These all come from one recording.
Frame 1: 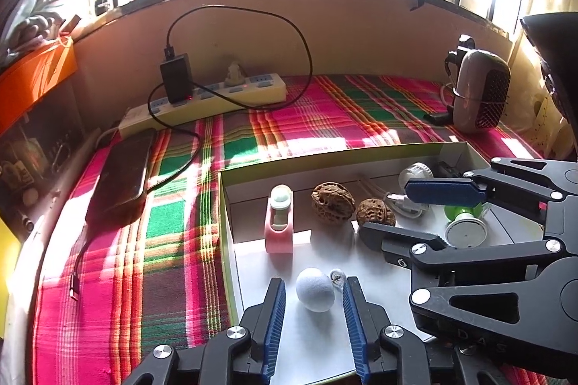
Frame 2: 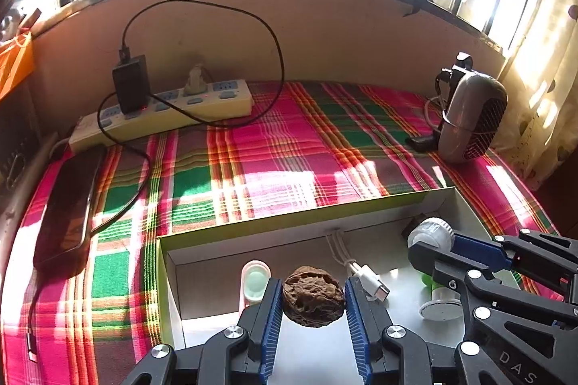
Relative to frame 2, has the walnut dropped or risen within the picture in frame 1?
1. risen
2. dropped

1

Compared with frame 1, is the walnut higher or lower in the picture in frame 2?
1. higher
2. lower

2

